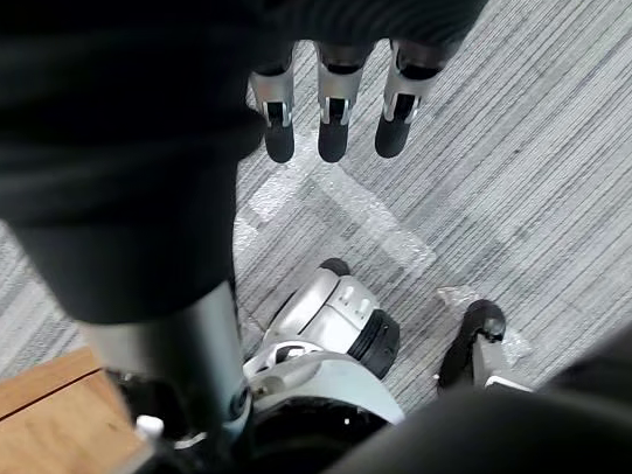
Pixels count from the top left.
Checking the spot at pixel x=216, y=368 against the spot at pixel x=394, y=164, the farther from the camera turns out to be the spot at pixel x=394, y=164.
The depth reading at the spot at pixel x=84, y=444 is thirty-two centimetres.
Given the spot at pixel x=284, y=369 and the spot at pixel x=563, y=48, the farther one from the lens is the spot at pixel x=563, y=48.
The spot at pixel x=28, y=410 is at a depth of thirty-one centimetres.
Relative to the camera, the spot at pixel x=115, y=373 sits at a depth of seven centimetres.
